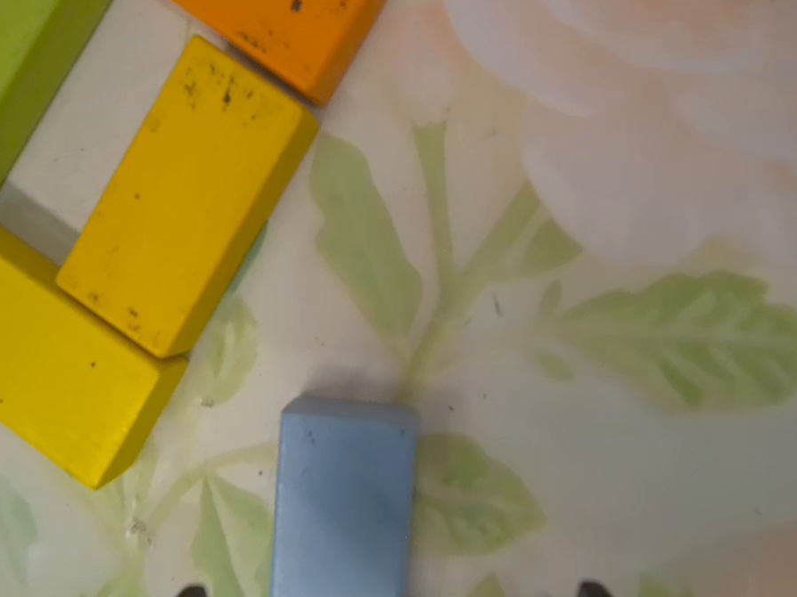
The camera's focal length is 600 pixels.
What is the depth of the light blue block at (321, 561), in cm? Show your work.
Actual size ≈ 2.9 cm
Edge pixels: (272, 558), (407, 567)
Size in pixels = √((407 − 272)² + (567 − 558)²) = 135 px
Depth = focal length × actual size / size in pixels = 600 × 2.9 / 135 = 12.9 cm
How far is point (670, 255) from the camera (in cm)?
13.5
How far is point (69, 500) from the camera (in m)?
0.151
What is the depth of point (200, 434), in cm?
14.7
